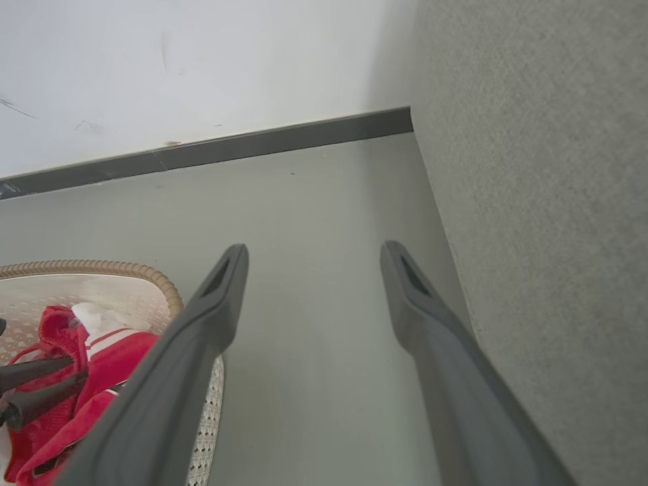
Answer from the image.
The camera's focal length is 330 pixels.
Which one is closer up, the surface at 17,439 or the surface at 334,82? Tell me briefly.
The surface at 17,439 is closest.

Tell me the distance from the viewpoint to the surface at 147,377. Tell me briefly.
6.3 centimeters.

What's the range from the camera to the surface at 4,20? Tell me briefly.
About 32.7 centimeters.

